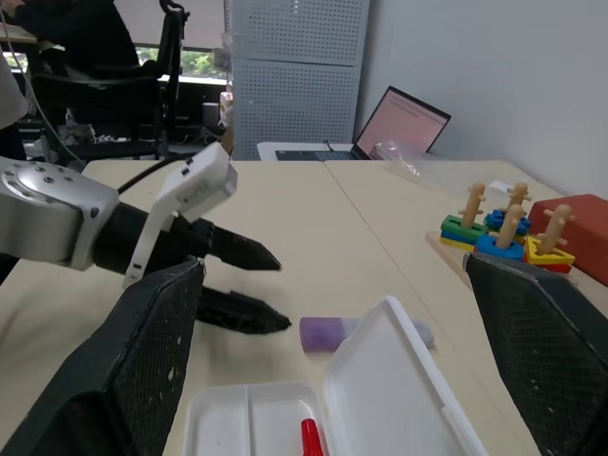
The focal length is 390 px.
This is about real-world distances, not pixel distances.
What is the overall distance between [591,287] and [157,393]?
0.513m

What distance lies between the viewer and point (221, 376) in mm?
285

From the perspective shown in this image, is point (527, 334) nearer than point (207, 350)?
Yes

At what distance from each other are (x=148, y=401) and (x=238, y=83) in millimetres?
1517

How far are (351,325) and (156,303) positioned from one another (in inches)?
10.62

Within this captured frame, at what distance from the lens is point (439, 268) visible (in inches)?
17.47

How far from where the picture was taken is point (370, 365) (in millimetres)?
234

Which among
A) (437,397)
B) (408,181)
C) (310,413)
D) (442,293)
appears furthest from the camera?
(408,181)

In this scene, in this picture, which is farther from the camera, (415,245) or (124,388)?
(415,245)

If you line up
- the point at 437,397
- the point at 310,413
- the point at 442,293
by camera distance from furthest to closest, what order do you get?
the point at 442,293 → the point at 310,413 → the point at 437,397

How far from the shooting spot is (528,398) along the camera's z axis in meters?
0.076

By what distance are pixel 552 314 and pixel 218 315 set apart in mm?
219

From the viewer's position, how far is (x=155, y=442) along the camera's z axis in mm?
69

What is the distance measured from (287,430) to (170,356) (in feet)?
0.679

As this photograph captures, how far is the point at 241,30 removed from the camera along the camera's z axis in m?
1.369

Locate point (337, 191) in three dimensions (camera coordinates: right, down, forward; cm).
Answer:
(5.3, -5.7, 60.9)

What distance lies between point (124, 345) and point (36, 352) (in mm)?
304

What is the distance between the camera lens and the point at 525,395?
7.7 cm

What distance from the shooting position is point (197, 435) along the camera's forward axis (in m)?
0.243

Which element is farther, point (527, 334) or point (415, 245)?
point (415, 245)

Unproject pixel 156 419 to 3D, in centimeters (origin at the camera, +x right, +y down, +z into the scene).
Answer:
(-2.7, 3.5, 6.9)

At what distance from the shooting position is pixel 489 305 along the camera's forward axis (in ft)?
0.299

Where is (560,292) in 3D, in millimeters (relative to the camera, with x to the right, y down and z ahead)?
(48, 12, 71)
